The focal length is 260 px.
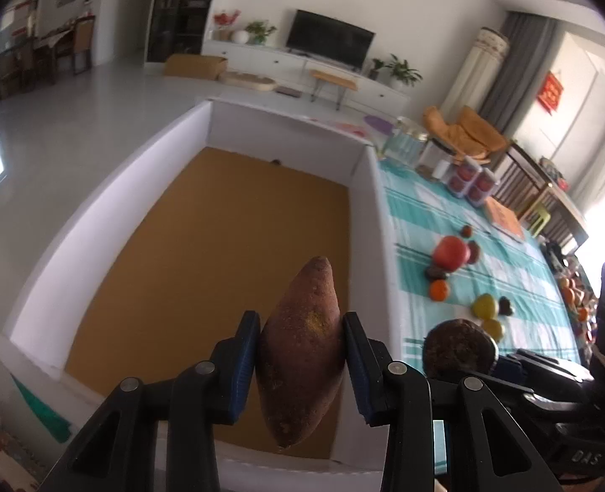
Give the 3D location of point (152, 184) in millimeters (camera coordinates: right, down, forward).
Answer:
(-195, -81, 292)

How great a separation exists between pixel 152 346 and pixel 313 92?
2804 millimetres

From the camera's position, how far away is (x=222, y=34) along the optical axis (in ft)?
6.787

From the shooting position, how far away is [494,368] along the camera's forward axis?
11.1 cm

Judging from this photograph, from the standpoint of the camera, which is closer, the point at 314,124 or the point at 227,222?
the point at 227,222

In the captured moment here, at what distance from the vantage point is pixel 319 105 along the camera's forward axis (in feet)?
7.537

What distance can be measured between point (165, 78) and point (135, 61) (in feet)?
3.804

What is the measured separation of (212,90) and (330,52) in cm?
131.7

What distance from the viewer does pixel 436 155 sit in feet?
2.018

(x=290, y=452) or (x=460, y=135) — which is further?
(x=460, y=135)

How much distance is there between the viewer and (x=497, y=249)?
22.17 inches

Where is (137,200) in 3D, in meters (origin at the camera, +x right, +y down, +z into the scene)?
(-0.200, -0.056, 0.268)

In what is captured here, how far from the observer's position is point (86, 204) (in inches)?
7.17

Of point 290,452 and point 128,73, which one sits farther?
point 128,73

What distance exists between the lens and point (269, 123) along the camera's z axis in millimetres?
411

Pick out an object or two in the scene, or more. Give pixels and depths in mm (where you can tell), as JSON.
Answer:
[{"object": "white box", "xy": [370, 208], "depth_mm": 339}, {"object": "red apple", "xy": [452, 253], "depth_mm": 384}, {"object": "teal checked tablecloth", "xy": [525, 309]}, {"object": "brown-red sweet potato", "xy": [300, 347], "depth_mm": 97}, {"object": "dark fruit", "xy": [460, 347], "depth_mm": 110}]

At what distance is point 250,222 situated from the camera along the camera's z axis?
0.356m

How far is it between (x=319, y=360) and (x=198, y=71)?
288.7 cm
